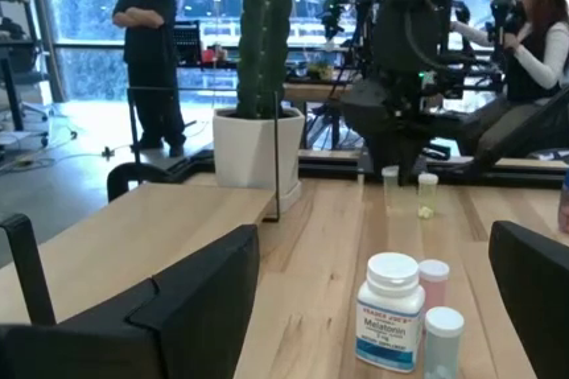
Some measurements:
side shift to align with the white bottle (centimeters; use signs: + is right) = +3.0
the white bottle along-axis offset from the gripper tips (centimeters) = 16.6
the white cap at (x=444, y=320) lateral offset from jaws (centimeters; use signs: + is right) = +6.5
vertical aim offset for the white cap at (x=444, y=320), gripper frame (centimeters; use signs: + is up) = -14.6
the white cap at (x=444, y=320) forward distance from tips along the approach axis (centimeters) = 14.7
